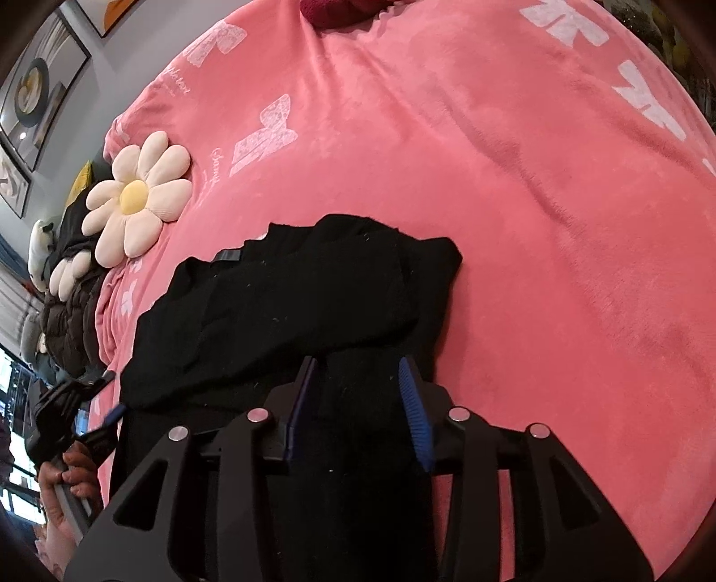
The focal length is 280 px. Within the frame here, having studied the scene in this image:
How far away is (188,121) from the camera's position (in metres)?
0.685

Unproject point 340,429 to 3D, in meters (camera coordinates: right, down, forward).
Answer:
(-0.010, 0.076, 0.141)

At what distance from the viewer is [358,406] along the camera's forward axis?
145mm

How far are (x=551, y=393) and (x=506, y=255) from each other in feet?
0.356

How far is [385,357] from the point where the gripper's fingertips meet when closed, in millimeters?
35

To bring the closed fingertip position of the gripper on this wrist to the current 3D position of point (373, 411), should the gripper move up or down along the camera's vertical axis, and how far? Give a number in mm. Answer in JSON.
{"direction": "down", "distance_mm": 28}

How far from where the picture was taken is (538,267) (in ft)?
0.572

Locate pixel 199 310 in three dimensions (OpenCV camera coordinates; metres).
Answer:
(-0.157, 0.017, 0.240)

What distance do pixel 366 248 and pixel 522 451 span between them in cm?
16.8

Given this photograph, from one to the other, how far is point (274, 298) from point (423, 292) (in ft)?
0.367

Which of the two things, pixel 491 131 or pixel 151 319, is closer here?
pixel 491 131

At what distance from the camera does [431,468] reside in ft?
0.217

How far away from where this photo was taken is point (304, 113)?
55.8 cm

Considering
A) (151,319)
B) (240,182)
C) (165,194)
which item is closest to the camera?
(151,319)

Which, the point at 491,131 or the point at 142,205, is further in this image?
the point at 142,205

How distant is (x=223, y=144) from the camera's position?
68.8 centimetres

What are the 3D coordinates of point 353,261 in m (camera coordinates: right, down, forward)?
(-0.004, -0.023, 0.201)

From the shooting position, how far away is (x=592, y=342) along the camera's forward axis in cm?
13.0

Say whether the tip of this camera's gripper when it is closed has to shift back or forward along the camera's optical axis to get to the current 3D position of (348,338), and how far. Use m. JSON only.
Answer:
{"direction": "forward", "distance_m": 0.041}

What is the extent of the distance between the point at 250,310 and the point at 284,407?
0.474 ft

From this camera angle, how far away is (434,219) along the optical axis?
0.232 m

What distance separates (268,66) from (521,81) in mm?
747

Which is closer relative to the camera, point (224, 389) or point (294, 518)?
point (294, 518)

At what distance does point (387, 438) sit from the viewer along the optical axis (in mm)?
135

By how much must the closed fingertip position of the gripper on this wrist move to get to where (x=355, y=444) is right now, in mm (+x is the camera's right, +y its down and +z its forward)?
(-3, 46, 6)

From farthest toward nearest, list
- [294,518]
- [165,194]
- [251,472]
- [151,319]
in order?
[165,194] > [151,319] > [294,518] > [251,472]

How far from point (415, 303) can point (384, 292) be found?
22 mm
